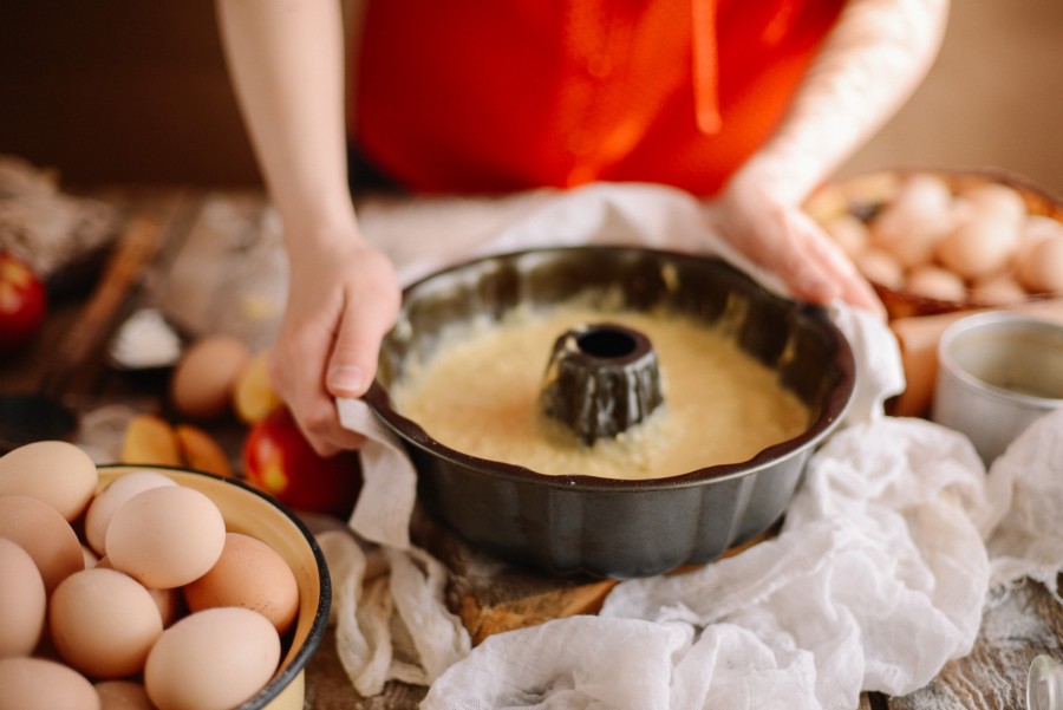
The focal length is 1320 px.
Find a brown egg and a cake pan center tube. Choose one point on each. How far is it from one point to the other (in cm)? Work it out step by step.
Brown egg: pixel (165, 536), depth ≈ 55.7 cm
Cake pan center tube: pixel (600, 380), depth ≈ 69.2 cm
Offset across the image ≈ 20.1 cm
Depth offset = 69.2 - 55.7 = 13.5 cm
Total distance = √(offset across the image² + depth offset²) = √(20.1² + 13.5²) = 24.2 cm
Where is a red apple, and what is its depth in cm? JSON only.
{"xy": [299, 468], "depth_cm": 72.1}
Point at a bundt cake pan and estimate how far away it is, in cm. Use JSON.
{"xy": [597, 502], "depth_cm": 60.9}
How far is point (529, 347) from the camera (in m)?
0.803
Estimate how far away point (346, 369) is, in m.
0.664
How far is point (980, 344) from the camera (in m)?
0.757
